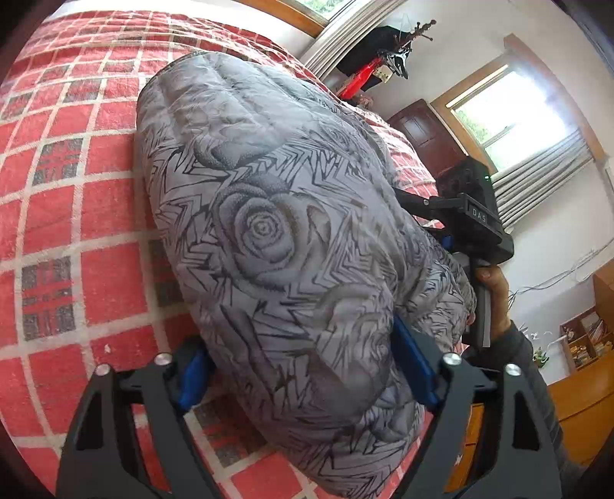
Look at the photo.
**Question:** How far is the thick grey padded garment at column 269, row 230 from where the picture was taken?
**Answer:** Approx. 77 mm.

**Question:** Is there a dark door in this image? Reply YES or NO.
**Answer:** YES.

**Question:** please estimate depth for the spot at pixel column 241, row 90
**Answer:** Approx. 104 mm.

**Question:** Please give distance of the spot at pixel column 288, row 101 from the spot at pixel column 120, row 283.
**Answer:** Approx. 136 mm.

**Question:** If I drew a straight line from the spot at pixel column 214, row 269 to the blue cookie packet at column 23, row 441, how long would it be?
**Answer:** No blue cookie packet in view.

